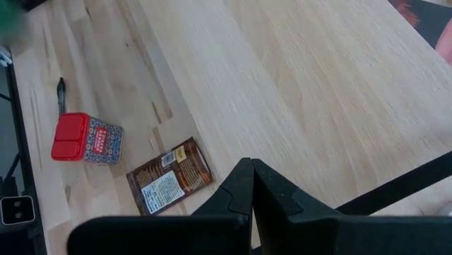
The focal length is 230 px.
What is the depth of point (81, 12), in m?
0.474
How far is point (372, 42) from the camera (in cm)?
19.2
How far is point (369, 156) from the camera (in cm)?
17.0
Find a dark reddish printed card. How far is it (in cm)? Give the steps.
Location: (174, 174)
Edge pixels: (156, 158), (180, 199)
Size in the image = √((180 - 156)² + (199 - 158)²) = 48 px
Real size ≈ 7.4 cm
Distance from the camera = focal length · real size / size in the image = 230 · 7.4 / 48 = 35.5 cm
